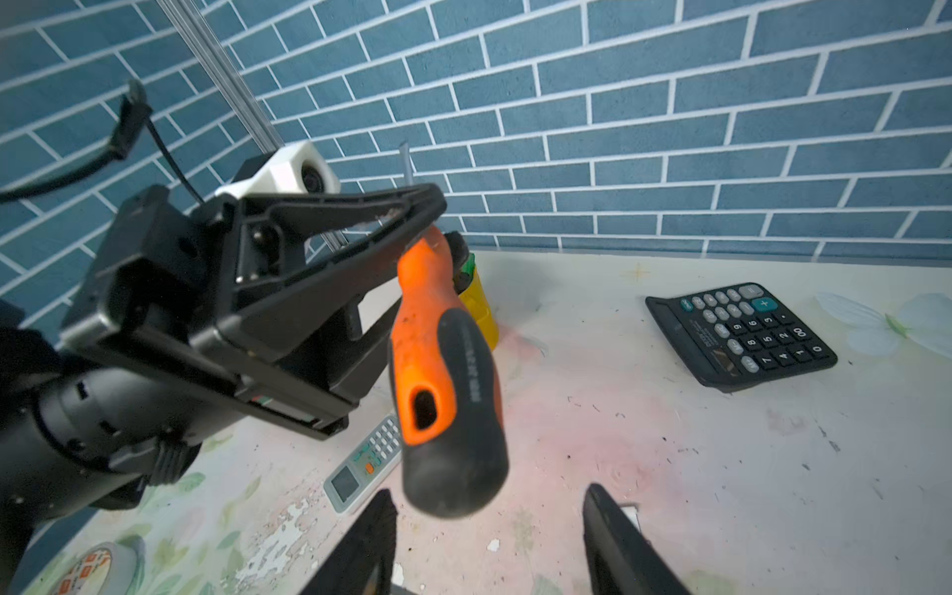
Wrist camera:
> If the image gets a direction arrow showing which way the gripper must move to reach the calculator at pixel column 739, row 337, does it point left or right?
right
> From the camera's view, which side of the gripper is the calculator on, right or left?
right
